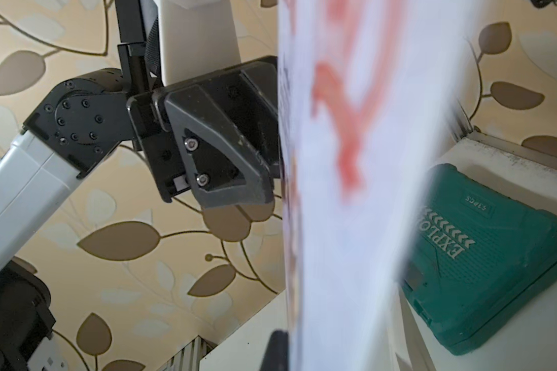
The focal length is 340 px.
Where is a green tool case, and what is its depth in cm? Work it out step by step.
Pixel: (493, 248)
Opposite edges: (440, 342), (510, 199)
Span in the image = √((510 − 440)² + (342 − 199)²) = 159 px
True span ≈ 19.6 cm
Depth = focal length × true span / span in the image = 340 × 19.6 / 159 = 41.9 cm
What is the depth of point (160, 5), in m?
0.18
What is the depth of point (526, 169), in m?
0.54
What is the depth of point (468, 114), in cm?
68.3
